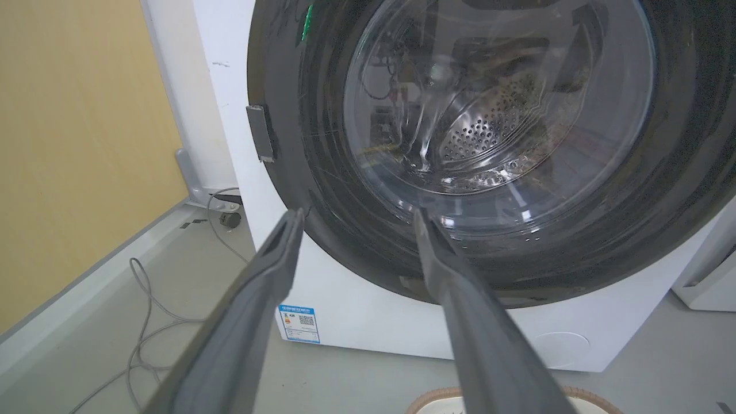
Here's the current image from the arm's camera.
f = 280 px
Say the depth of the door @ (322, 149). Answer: 32.4 centimeters
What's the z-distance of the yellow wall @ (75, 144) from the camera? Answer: 63.7 centimeters
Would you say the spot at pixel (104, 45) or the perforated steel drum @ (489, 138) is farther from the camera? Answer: The spot at pixel (104, 45)
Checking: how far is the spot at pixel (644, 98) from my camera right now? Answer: 26.4 centimeters
